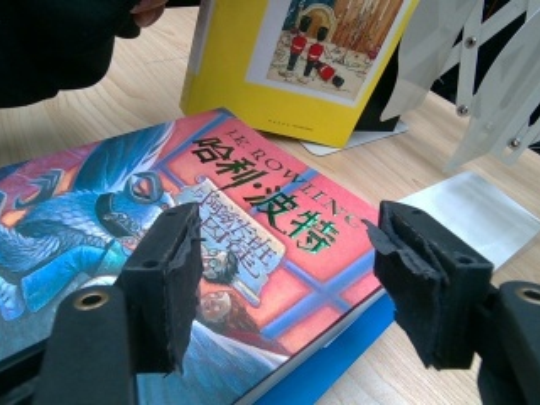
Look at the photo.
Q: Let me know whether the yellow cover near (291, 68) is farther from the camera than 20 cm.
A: Yes
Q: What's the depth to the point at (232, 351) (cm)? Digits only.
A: 13
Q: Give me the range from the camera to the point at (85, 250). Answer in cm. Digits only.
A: 16
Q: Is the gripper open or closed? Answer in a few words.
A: It is open.
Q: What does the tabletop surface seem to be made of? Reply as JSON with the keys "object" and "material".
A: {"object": "tabletop", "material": "wood or wood-look laminate"}
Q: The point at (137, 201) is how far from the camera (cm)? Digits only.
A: 18
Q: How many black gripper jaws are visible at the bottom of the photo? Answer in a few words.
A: Two jaws.
